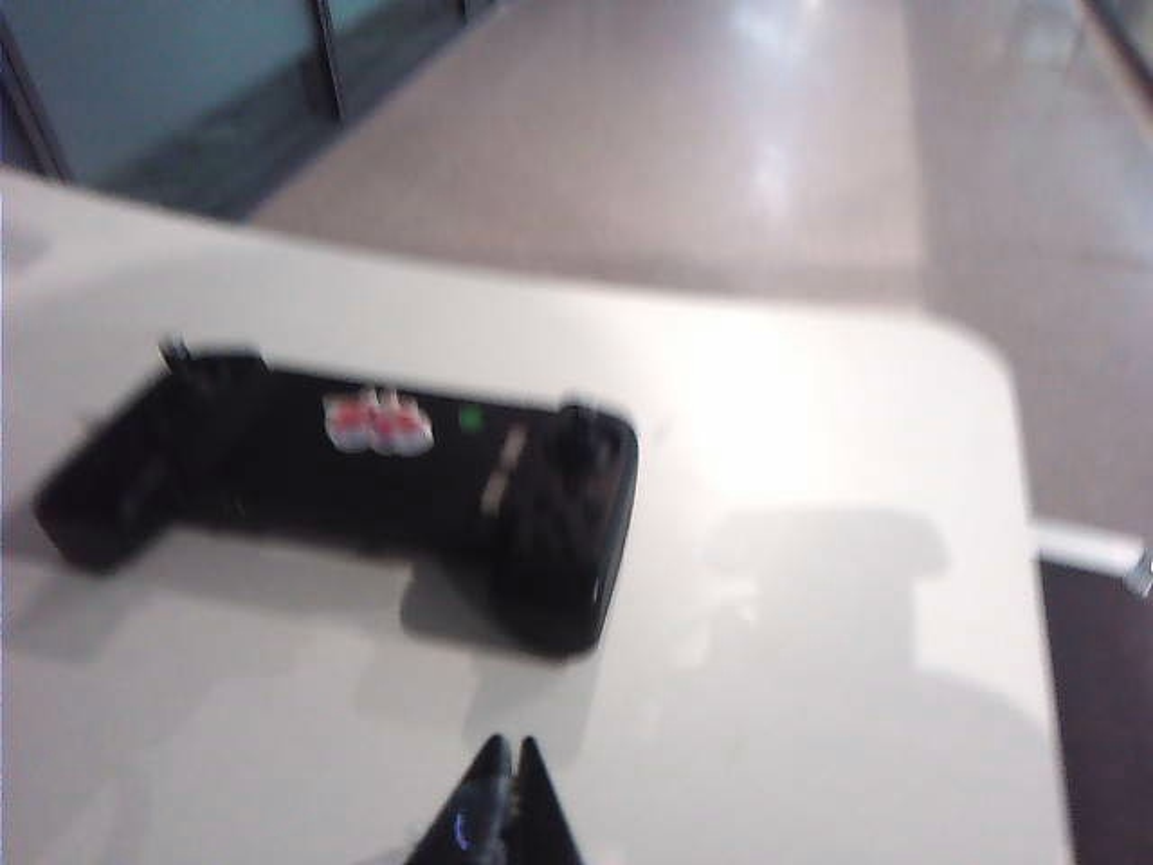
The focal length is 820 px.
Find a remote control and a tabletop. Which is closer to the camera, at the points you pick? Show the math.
Remote control: at (361, 473), depth ≈ 32.5 cm
Tabletop: at (809, 719), depth ≈ 27.8 cm
Depths: 27.8 < 32.5
Closer to the camera: tabletop
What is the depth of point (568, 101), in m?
2.46
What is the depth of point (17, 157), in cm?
133.6
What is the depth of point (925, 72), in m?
2.63
